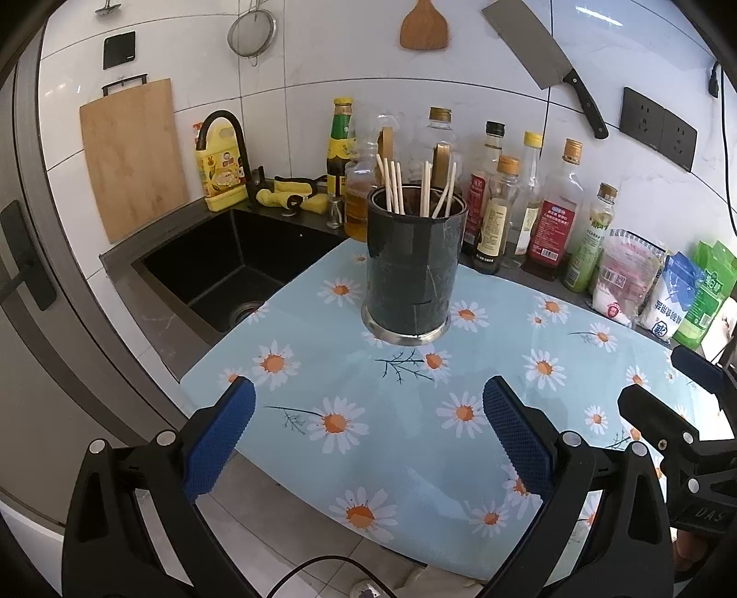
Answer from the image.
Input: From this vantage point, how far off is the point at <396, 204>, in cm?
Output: 31.0 centimeters
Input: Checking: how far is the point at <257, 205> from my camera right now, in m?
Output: 0.697 meters
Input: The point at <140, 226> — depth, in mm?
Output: 527 millimeters
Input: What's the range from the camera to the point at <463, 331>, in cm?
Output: 36.1 centimeters
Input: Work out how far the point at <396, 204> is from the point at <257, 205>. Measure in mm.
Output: 529 millimeters
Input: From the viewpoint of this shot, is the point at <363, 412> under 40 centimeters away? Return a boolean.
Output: True
